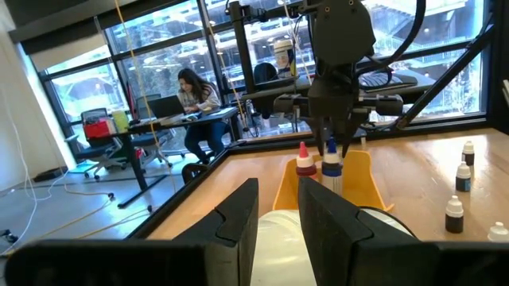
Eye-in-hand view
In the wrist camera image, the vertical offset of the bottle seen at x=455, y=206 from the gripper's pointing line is 147 millimeters down.
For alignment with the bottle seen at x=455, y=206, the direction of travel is right.
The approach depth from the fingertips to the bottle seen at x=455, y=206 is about 212 millimeters.
